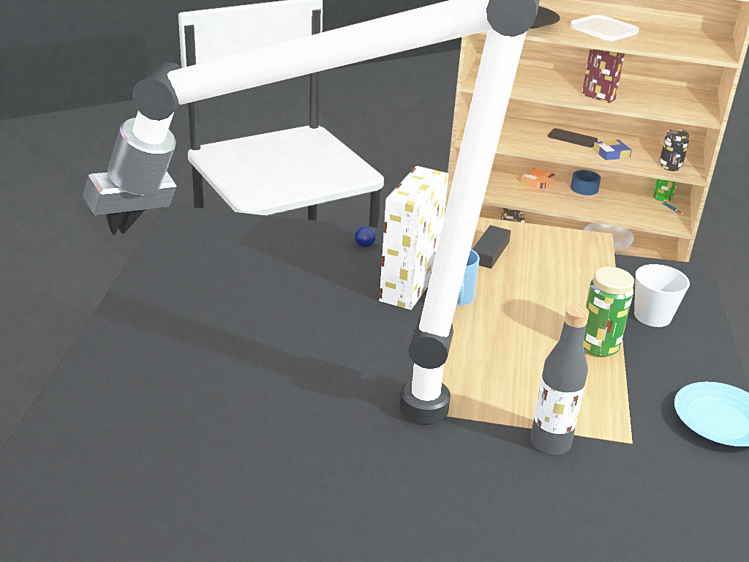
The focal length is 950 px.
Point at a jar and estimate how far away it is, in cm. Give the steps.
Location: (607, 310)
Edge pixels: (597, 356), (616, 268)
Span in the image = √((616 - 597)² + (356 - 268)²) = 90 px
Physical span ≈ 14.9 cm
Depth = focal length · physical span / span in the image = 950 · 14.9 / 90 = 157.3 cm
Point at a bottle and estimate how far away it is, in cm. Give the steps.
Location: (562, 386)
Edge pixels: (542, 375), (585, 383)
Span in the image = √((585 - 542)² + (383 - 375)²) = 44 px
Physical span ≈ 5.9 cm
Depth = focal length · physical span / span in the image = 950 · 5.9 / 44 = 127.4 cm
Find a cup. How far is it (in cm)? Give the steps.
Location: (655, 301)
Edge pixels: (640, 321), (668, 266)
Span in the image = √((668 - 640)² + (321 - 266)²) = 62 px
Physical span ≈ 11.1 cm
Depth = focal length · physical span / span in the image = 950 · 11.1 / 62 = 170.1 cm
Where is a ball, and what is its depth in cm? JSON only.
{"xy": [365, 236], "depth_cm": 179.0}
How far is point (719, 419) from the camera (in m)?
1.436
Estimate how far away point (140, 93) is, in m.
1.189
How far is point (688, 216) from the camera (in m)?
3.075
